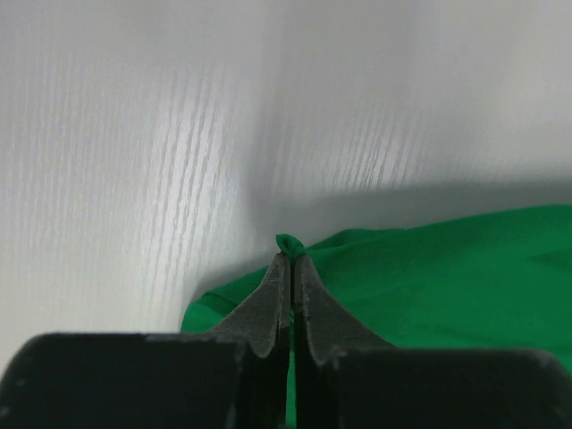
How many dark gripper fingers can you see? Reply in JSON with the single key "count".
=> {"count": 2}
At what distance from the camera does the point at 114,316 appear?
=> About 20.5 cm
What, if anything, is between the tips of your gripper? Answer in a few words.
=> A bit of green cloth
What's the camera's distance to the spot located at 492,278?
=> About 19.0 cm
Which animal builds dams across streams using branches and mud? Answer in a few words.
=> The beaver
Of the point at 279,325 and the white counter located at 134,161, which sits deeper in the scene?
=> The white counter located at 134,161
Let me check the distance from the spot located at 492,278 to the white counter located at 134,161.
=> About 18.4 cm
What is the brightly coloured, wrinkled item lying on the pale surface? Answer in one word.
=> Cloth
